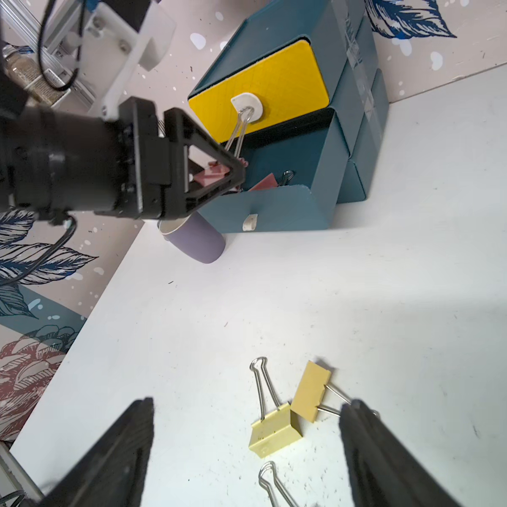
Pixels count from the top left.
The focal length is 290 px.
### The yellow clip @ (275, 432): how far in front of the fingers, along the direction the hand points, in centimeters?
Still 11.7 centimeters.

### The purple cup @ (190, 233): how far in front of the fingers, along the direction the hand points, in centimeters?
Still 37.3 centimeters.

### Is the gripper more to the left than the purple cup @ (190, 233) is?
no

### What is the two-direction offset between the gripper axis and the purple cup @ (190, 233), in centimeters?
Move 9.2 centimeters to the left and 10.0 centimeters down.

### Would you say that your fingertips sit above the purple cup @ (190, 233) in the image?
No.

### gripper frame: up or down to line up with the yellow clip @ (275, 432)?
Go down.

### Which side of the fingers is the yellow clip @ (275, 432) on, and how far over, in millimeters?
I'd say 30 millimeters to the right.

